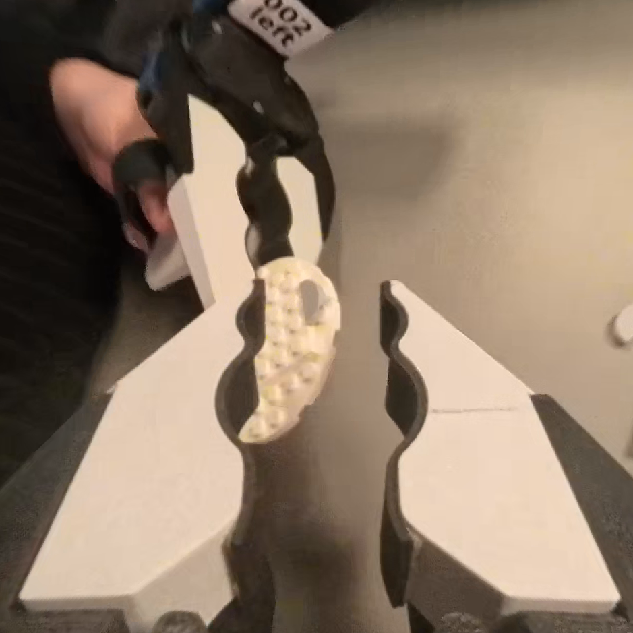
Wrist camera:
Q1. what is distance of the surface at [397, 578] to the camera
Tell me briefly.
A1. The depth is 16.4 centimeters.

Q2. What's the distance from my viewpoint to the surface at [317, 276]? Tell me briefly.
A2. The surface at [317, 276] sits about 17.5 centimeters away.

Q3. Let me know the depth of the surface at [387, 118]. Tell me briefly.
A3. The surface at [387, 118] sits about 27.4 centimeters away.

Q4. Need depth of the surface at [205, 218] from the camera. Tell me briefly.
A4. About 18.6 centimeters.

